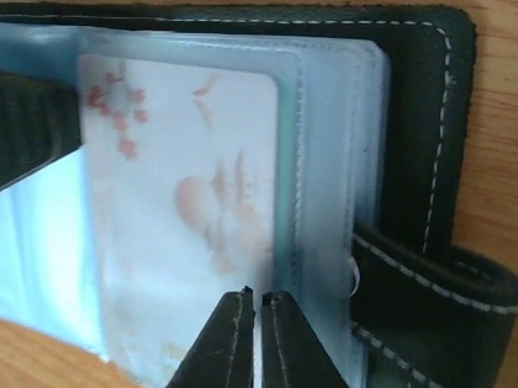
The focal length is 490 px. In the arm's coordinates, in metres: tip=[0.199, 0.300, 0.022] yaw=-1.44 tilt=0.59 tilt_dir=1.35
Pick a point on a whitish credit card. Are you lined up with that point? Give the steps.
Whitish credit card: at (178, 186)
Spot straight below the gripper: (271, 304)
Error right in the picture ~ -0.026 m
Error up in the picture ~ 0.021 m
Picture right, in the arm's axes = (cos(yaw), sin(yaw)) = (cos(-1.44), sin(-1.44)) = (0.130, -0.991)
Picture up, in the arm's axes = (-sin(yaw), cos(yaw)) = (0.991, 0.130)
Move = error right * picture right + error up * picture up = -0.026 * (0.130, -0.991) + 0.021 * (0.991, 0.130) = (0.017, 0.028) m
Goal = tip + move = (0.199, 0.300) + (0.017, 0.028) = (0.216, 0.328) m
Length of the move = sqrt(0.017**2 + 0.028**2) = 0.033 m
Lined up (within 0.02 m)? 0.033 >= 0.02, so no
